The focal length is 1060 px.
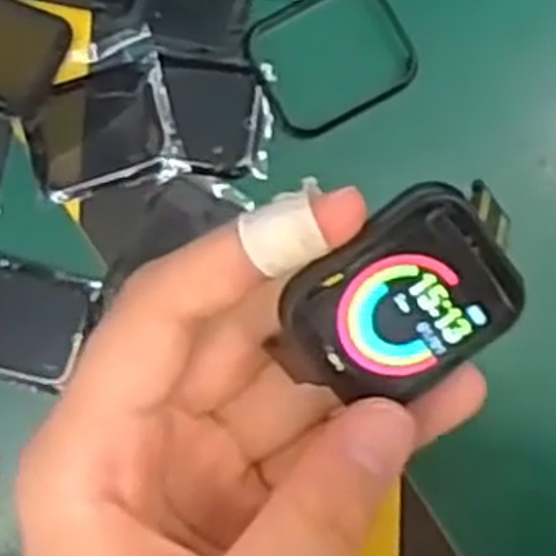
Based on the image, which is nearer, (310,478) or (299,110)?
(310,478)

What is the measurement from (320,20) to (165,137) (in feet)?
0.182

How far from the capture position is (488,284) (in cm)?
20.9

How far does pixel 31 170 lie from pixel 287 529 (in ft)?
0.476

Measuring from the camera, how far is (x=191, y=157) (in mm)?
296

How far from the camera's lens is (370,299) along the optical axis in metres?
0.204

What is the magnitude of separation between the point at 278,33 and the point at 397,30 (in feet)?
0.114

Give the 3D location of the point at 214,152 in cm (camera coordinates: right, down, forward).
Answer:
(-1.8, -3.5, 29.7)

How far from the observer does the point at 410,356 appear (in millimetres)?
210

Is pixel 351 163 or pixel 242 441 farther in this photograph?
pixel 351 163

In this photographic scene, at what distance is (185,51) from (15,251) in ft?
0.244

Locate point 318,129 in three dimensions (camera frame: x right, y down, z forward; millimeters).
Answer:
(11, -42, 298)

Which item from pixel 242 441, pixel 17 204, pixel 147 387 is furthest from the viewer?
pixel 17 204

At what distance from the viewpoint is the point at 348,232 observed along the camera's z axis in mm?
197

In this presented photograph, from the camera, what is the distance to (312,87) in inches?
11.77

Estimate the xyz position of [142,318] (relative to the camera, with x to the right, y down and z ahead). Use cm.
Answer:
(-2.5, 0.7, 19.8)

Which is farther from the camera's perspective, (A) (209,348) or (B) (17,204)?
(B) (17,204)

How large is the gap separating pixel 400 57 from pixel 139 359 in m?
0.144

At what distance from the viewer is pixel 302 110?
0.298m

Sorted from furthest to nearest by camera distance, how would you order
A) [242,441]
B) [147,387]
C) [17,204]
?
[17,204] → [242,441] → [147,387]

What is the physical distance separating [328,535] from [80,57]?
0.529 ft

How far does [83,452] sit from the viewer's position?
0.201 m

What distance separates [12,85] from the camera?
29.6 cm
